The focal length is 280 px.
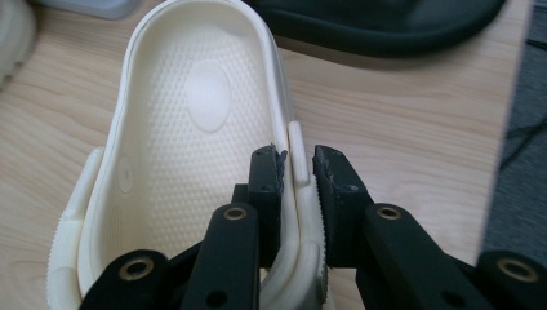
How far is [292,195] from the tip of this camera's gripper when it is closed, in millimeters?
21

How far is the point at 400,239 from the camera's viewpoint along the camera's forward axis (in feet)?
0.206

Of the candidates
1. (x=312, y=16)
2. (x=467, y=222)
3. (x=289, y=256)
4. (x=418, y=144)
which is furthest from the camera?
(x=312, y=16)

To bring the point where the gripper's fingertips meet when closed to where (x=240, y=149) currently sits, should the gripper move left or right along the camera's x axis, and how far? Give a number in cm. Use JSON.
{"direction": "left", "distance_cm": 2.8}

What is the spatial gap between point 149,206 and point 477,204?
0.633 feet

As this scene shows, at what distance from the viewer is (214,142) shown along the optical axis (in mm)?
173

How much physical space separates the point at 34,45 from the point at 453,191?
38.4 cm

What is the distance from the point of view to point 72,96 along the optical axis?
0.244 m

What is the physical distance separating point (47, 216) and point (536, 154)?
3.694 feet

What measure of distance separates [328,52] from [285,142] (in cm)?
12.8

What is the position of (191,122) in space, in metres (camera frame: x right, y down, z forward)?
(-0.051, -0.020, 0.176)

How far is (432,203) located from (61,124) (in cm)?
28.9

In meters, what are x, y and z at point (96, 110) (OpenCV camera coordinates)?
(-0.149, -0.037, 0.235)

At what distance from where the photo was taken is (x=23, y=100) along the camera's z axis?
252 millimetres

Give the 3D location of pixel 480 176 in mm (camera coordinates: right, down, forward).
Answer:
(127, 13, 170)

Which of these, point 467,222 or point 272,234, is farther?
point 467,222

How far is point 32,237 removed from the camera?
0.203m

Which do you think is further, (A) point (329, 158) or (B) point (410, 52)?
(B) point (410, 52)

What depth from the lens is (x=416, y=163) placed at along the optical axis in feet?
0.587

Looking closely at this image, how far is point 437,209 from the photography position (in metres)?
0.167

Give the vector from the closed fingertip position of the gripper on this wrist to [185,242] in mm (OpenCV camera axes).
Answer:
(-59, 43, 48)

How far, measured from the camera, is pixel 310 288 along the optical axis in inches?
2.85

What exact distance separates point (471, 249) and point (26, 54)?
0.398 meters

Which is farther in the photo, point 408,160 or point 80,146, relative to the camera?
point 80,146

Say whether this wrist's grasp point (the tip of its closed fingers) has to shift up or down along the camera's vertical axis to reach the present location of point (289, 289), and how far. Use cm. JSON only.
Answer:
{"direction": "down", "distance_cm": 2.8}

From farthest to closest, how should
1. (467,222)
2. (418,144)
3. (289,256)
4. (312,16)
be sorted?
(312,16) → (418,144) → (467,222) → (289,256)

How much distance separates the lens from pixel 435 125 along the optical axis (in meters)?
0.185
